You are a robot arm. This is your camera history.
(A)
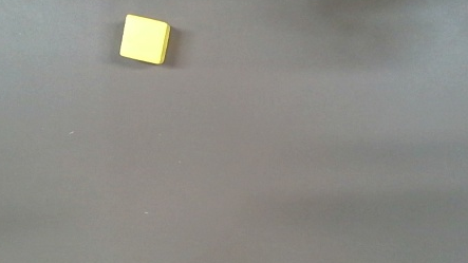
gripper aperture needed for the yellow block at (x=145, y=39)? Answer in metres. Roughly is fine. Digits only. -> 0.06
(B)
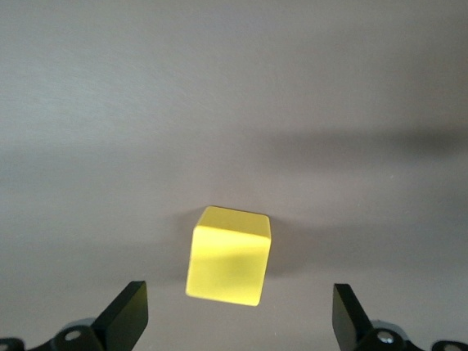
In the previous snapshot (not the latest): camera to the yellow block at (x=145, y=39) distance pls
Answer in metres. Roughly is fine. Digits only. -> 0.49
